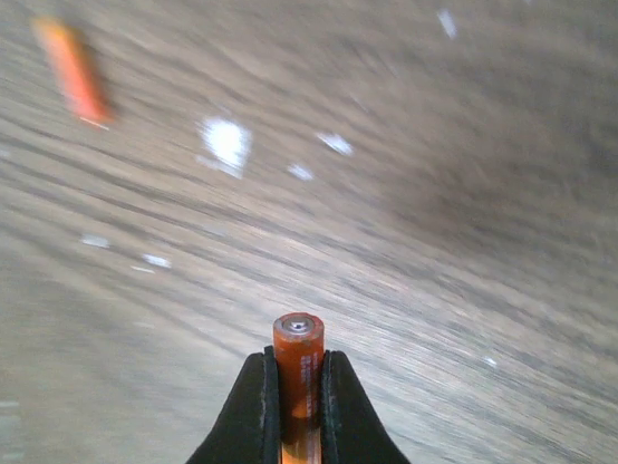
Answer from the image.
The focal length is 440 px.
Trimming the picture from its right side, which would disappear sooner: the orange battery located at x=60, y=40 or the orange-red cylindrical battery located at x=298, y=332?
The orange-red cylindrical battery.

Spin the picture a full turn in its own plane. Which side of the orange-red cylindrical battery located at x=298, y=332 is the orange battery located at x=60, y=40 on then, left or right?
Left.

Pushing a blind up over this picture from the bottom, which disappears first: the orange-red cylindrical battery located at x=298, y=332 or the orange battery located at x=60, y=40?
The orange-red cylindrical battery.

